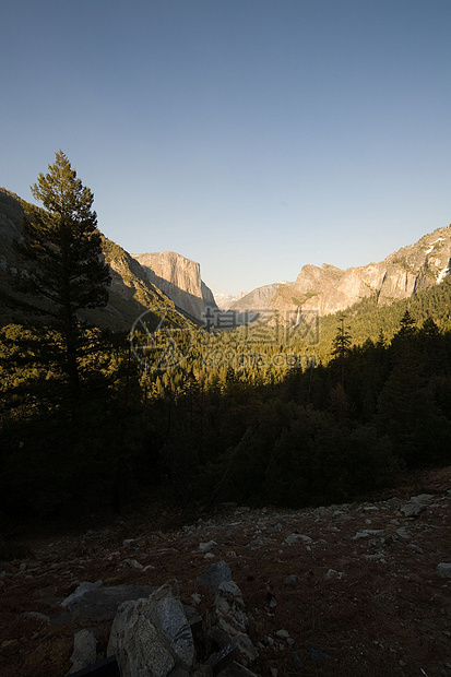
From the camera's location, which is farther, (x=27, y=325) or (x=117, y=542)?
(x=27, y=325)

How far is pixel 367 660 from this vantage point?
10.6 ft

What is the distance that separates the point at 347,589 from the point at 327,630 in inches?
41.8

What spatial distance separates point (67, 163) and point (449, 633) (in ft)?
57.9

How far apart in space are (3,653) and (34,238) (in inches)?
522

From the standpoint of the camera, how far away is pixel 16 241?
464 inches

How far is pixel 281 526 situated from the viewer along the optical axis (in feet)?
28.3

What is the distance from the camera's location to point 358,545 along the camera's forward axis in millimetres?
6371

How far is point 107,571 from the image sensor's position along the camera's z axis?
6.37 meters

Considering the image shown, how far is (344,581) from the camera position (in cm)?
483

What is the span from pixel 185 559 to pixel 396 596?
4.13 metres

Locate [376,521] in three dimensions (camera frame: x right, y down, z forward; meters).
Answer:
(4.02, 4.87, 7.89)

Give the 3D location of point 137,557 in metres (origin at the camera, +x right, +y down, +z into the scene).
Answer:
(-2.12, 5.25, 7.10)

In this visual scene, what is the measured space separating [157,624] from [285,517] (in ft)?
26.9

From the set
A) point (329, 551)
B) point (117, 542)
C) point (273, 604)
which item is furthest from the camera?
point (117, 542)

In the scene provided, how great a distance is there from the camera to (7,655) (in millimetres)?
3451

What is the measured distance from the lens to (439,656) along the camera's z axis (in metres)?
3.26

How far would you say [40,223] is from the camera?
41.2 ft

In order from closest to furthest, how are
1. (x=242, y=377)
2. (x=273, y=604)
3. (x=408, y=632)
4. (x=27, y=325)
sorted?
(x=408, y=632) < (x=273, y=604) < (x=27, y=325) < (x=242, y=377)

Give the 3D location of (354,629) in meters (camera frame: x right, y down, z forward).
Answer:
(1.62, 3.67, 3.73)

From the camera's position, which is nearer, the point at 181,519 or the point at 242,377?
the point at 181,519

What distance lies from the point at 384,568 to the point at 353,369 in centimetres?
4330

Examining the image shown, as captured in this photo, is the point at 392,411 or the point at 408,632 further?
the point at 392,411
